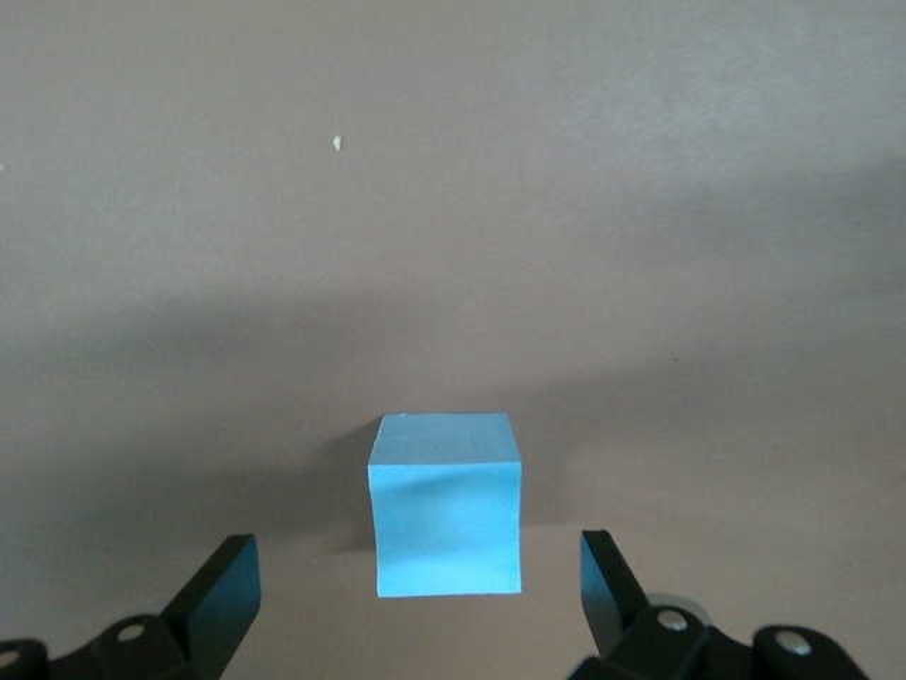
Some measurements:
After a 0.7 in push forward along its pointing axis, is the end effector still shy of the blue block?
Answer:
Yes.
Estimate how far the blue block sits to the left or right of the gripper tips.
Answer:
0.3 in right.
